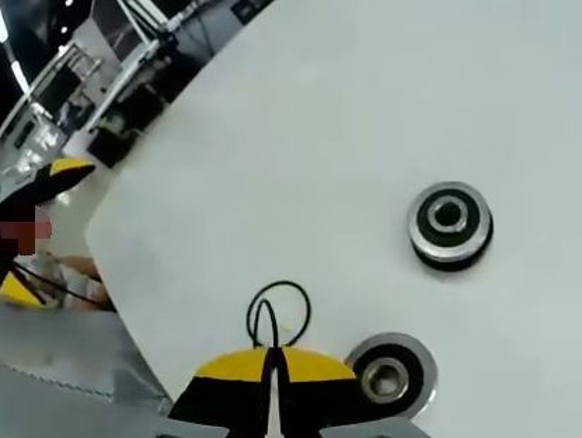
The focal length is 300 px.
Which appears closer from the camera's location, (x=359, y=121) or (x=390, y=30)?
(x=359, y=121)

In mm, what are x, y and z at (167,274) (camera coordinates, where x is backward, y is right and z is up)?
(-246, -110, -51)

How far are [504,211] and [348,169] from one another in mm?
107

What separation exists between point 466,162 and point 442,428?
0.143 metres

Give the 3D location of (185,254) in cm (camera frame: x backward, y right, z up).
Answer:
(-24.5, -9.1, -3.2)

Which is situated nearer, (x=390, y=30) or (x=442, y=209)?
(x=442, y=209)

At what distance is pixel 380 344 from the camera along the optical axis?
0.369 ft

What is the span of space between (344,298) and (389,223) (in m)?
0.048

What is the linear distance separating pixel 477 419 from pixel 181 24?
2596 millimetres

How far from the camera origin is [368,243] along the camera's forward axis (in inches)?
6.41

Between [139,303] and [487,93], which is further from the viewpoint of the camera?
[139,303]

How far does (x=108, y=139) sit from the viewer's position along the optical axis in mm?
3326

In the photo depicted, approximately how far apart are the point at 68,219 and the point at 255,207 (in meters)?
4.277

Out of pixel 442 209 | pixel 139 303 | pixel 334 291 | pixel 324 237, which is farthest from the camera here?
pixel 139 303

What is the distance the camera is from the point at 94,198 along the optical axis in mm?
3238

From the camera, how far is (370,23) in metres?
0.299

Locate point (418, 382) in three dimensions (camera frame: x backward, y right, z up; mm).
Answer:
(-95, 50, -64)

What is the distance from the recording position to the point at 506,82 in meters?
0.157

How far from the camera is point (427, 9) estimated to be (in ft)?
0.840

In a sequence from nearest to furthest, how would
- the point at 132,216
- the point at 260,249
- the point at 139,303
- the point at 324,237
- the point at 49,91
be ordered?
the point at 324,237, the point at 260,249, the point at 139,303, the point at 132,216, the point at 49,91

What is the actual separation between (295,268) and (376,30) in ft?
0.935

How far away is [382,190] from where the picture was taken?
176mm

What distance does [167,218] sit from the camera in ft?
0.969
